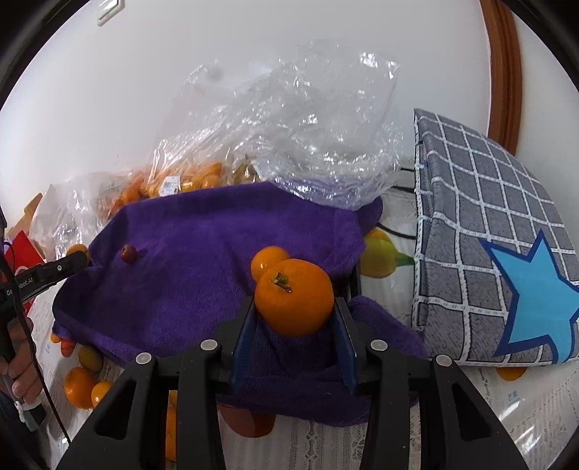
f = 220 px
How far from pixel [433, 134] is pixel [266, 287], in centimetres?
approx. 27 cm
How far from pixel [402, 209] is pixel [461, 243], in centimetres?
approx. 9 cm
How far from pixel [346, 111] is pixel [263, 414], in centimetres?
approx. 27 cm
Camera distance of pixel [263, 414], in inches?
approx. 4 in
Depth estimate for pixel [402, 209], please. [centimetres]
approx. 24 cm
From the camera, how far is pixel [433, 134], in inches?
approx. 8 in
